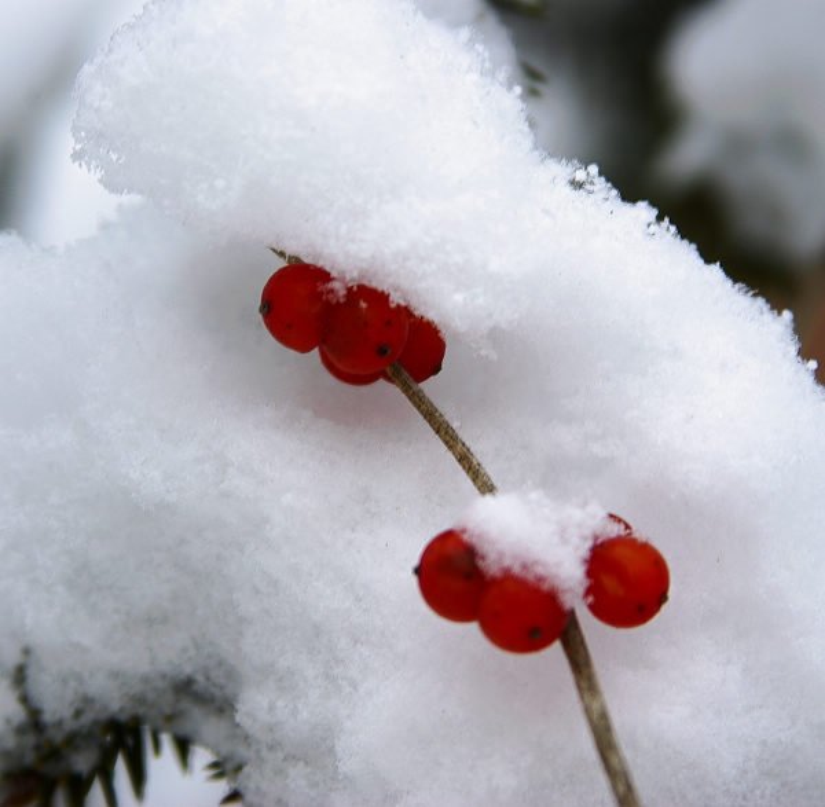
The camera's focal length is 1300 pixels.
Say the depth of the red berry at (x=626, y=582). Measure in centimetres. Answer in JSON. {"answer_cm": 9.9}
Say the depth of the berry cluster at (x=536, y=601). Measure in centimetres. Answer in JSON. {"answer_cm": 9.7}
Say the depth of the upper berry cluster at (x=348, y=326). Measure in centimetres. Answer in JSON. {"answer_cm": 10.9}
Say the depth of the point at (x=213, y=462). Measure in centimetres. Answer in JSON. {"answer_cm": 11.5}
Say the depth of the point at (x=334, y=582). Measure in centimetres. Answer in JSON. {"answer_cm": 11.2}
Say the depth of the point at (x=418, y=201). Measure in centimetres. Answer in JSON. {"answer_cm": 11.0}
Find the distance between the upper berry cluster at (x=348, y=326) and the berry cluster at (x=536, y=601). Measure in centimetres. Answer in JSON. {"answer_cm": 2.8}
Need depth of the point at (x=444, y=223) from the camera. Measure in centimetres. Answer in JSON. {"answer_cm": 11.0}
